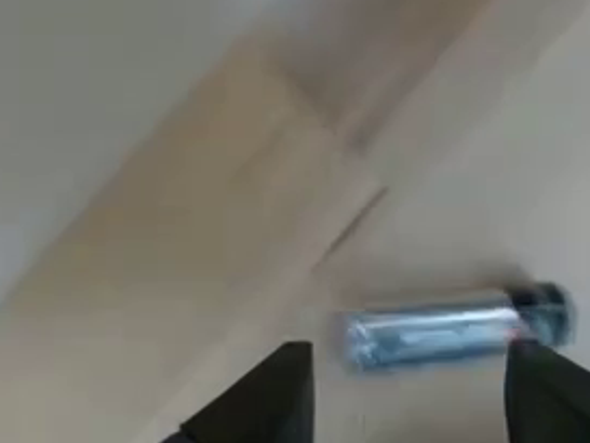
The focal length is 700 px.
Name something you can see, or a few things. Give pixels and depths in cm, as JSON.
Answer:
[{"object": "silver battery", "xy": [450, 329], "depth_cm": 13.9}]

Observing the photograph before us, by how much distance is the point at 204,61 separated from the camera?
11.2 cm

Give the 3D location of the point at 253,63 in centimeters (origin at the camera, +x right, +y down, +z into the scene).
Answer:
(-0.6, -2.5, 11.4)

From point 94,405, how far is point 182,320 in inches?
0.85

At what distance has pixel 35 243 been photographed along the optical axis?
4.42 inches

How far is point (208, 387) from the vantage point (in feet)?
0.43

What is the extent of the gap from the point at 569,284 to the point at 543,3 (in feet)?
0.20

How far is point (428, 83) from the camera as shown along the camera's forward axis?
125mm

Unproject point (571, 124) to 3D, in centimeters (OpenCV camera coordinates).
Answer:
(5.5, -1.9, 13.8)

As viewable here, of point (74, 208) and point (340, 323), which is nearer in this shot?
point (74, 208)

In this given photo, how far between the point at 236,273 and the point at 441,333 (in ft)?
0.14

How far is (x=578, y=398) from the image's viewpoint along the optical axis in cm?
8.0

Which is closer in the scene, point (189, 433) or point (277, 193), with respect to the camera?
point (189, 433)

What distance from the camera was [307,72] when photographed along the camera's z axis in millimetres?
118

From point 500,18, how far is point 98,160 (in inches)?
2.91

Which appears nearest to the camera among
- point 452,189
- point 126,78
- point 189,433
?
point 189,433

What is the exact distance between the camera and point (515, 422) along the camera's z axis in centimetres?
9.5

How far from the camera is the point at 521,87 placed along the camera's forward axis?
0.13 m
